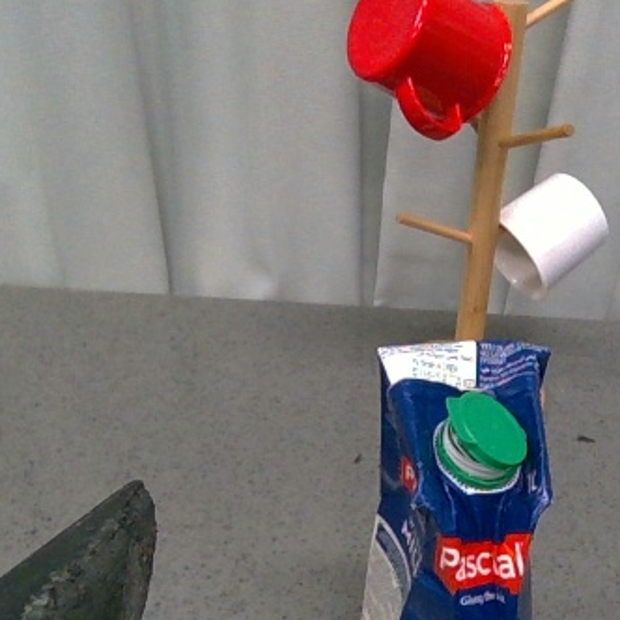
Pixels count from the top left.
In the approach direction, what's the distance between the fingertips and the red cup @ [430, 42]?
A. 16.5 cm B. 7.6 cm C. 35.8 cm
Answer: C
